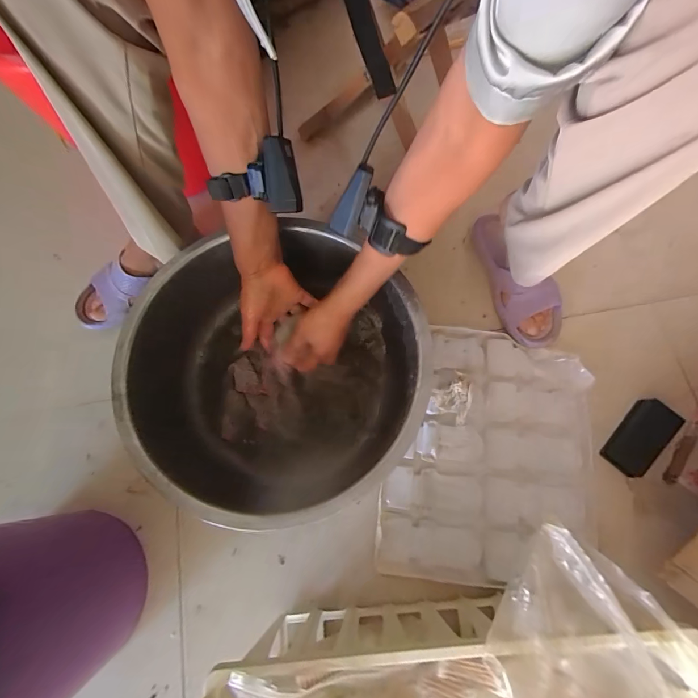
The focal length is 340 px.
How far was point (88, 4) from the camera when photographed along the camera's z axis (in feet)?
0.825

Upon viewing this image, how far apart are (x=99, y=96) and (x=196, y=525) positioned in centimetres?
51.7

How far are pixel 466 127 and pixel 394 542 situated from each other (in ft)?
1.577

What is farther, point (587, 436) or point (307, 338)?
point (587, 436)

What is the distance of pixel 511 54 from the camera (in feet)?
0.624

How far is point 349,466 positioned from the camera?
0.482 meters

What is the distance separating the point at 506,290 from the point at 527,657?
44.9 cm

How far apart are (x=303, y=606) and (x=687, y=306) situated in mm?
762

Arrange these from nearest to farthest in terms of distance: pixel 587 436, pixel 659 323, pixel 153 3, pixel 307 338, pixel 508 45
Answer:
pixel 508 45
pixel 153 3
pixel 307 338
pixel 587 436
pixel 659 323

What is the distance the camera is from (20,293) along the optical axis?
0.319 metres

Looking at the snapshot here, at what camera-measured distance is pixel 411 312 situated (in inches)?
16.54

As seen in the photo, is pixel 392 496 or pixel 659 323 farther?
pixel 659 323

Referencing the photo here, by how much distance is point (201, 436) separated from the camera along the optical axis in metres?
0.486

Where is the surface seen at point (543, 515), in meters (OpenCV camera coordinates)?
(0.266, 0.227, 0.460)

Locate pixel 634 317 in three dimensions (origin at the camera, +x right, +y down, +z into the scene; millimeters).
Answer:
(482, -53, 570)

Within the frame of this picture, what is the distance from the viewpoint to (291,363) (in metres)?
0.479

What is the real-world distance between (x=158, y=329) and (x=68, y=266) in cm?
12.1

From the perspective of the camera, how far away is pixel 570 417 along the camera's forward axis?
503mm

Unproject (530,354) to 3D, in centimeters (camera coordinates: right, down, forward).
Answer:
(28.8, 0.9, 53.4)

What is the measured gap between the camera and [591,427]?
0.497m

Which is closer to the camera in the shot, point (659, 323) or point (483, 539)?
point (483, 539)

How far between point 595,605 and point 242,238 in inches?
19.73

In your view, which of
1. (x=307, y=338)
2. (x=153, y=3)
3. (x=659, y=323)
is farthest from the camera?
(x=659, y=323)
